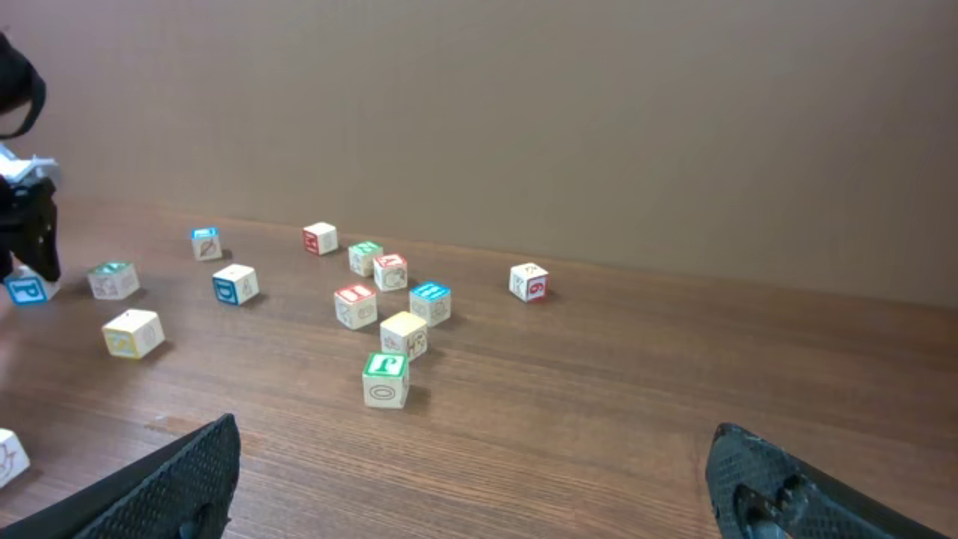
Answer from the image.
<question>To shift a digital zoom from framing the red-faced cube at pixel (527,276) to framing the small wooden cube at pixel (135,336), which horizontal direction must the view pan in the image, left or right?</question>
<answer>left</answer>
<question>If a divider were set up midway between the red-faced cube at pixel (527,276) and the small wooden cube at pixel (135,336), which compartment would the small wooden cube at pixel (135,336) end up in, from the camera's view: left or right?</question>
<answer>left</answer>
